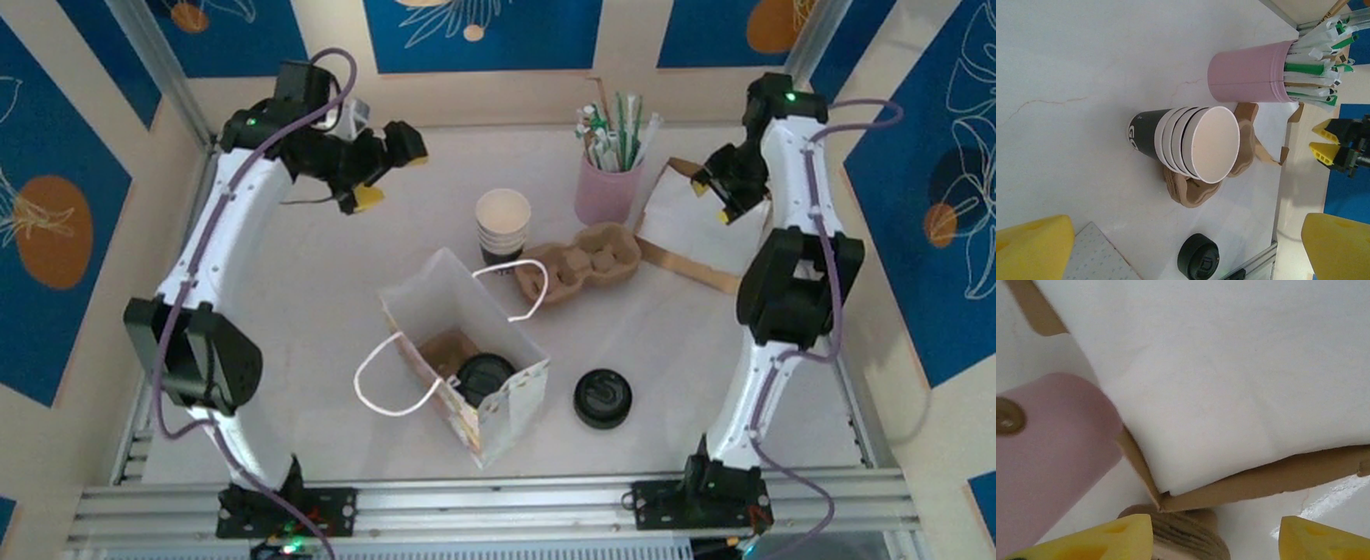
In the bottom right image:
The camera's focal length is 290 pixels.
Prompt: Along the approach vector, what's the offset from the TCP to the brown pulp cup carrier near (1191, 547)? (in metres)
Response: 0.083 m

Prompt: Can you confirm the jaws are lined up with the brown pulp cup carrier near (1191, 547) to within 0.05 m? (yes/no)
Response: no

